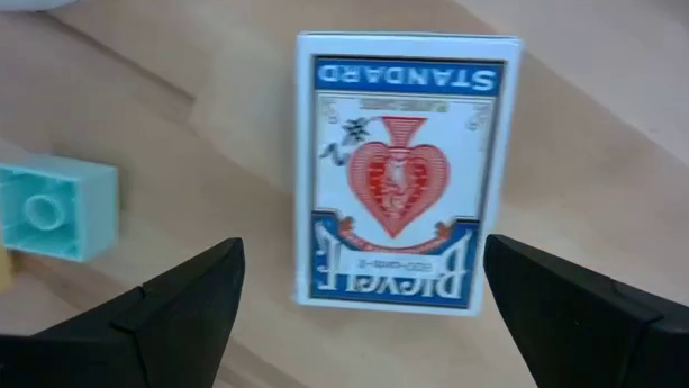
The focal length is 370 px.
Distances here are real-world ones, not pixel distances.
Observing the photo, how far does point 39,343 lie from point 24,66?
0.144m

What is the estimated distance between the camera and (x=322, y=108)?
115 mm

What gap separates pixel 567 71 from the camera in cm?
12.5

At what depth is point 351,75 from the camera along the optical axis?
111mm

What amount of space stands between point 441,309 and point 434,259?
0.066ft

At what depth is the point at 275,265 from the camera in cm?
15.1

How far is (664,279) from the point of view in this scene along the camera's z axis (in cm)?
14.1

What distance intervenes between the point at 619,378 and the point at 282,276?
0.115 meters

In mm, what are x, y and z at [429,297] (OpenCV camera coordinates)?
(30, 37, 130)

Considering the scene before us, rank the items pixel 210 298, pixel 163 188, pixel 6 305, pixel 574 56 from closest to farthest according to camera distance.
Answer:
pixel 210 298 → pixel 574 56 → pixel 163 188 → pixel 6 305

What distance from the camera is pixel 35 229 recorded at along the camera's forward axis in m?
0.132

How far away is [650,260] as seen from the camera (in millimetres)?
140

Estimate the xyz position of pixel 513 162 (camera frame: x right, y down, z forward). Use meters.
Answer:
(0.061, -0.011, 0.133)

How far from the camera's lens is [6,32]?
133 millimetres

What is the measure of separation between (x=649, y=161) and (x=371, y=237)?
0.102 metres

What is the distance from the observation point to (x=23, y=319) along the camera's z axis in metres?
0.168

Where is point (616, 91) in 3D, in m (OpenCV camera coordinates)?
(0.093, -0.035, 0.125)

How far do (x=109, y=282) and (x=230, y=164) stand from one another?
0.081 m

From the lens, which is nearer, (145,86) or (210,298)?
(210,298)

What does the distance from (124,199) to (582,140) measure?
6.96 inches

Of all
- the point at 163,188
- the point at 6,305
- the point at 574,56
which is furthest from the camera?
the point at 6,305

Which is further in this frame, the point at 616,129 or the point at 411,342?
the point at 411,342
